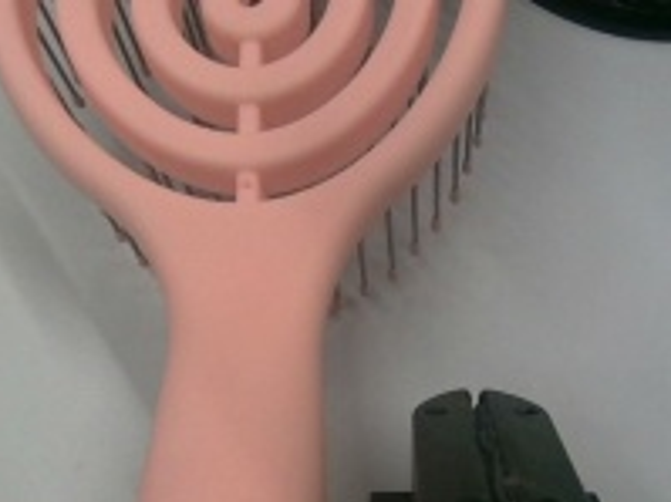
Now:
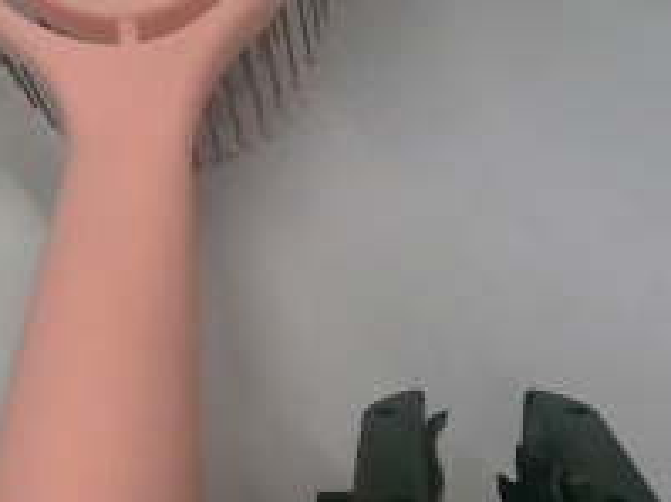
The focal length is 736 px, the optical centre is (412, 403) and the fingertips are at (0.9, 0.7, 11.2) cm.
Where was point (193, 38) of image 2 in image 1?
[333, 197]
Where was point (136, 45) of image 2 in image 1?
[259, 202]
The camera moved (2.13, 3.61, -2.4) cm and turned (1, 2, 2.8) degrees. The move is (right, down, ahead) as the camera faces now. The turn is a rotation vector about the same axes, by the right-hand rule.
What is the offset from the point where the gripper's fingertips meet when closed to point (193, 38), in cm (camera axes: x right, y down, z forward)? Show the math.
Match in image 1: (333, 197)
Lens distortion: small
Corrected for the turn = (333, 197) rotated by (-1, -2, -2.8) degrees = (298, 215)
Shift in y = 215 − 38 = 177 px
Pixels from centre = 215 − 403 = -188 px
Depth = (focal length × move down − pixels from centre × move ahead) / shift = (736 × 3.61 − (-188) × (-2.4)) / 177 = (2656.96 − 451.2) / 177 = 2205.76 / 177 = 12.5 cm
Right of the camera = (x − centre x) × depth / focal length = (193 − 412) × 12.5 / 736 = -3.7 cm
Down from the camera = (y − centre y) × depth / focal length = (38 − 403) × 12.5 / 736 = -6.2 cm
Offset = (right, down, depth) − fingertips = (-3.7, -6.2, 12.5) − (0.9, 0.7, 11.2) = (-4.6, -6.9, 1.3) cm
If I closed now, would that point be between the fingertips? no
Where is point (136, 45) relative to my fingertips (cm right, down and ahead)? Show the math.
Match in image 1: (259, 202)
Lens distortion: small
Corrected for the turn = (259, 202) rotated by (-1, -2, -2.8) degrees = (223, 223)
Shift in y = 223 − 45 = 178 px
Pixels from centre = 223 − 403 = -180 px
Depth = (focal length × move down − pixels from centre × move ahead) / shift = (736 × 3.61 − (-180) × (-2.4)) / 178 = (2656.96 − 432) / 178 = 2224.96 / 178 = 12.5 cm
Right of the camera = (x − centre x) × depth / focal length = (136 − 412) × 12.5 / 736 = -4.7 cm
Down from the camera = (y − centre y) × depth / focal length = (45 − 403) × 12.5 / 736 = -6.1 cm
Offset = (right, down, depth) − fingertips = (-4.7, -6.1, 12.5) − (0.9, 0.7, 11.2) = (-5.6, -6.8, 1.3) cm
If I closed now, would that point be between the fingertips? no
